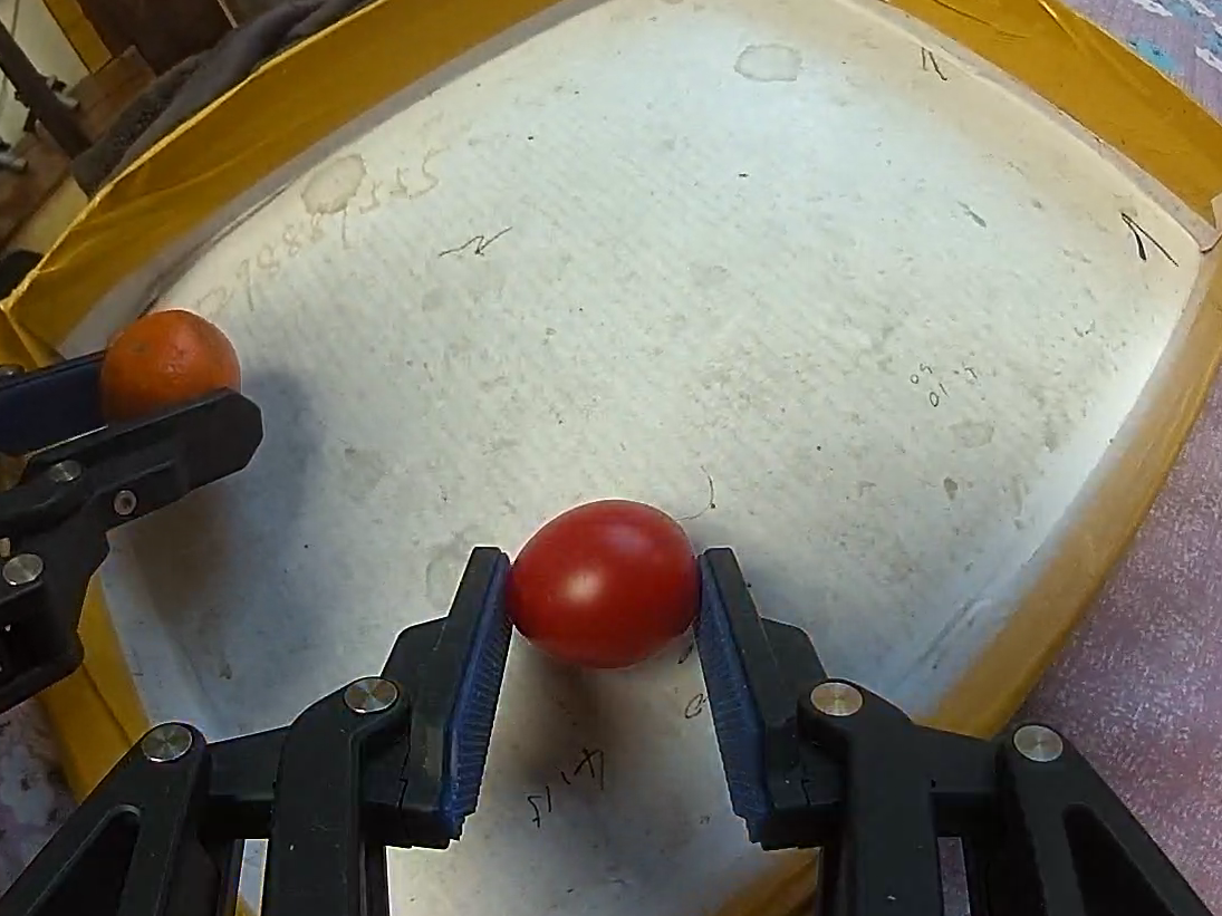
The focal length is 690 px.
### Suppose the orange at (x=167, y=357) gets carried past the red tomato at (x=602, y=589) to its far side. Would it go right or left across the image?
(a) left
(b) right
b

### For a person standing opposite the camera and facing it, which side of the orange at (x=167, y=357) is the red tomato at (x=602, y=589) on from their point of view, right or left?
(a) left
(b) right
a

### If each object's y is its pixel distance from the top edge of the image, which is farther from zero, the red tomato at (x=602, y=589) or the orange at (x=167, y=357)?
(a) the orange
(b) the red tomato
b

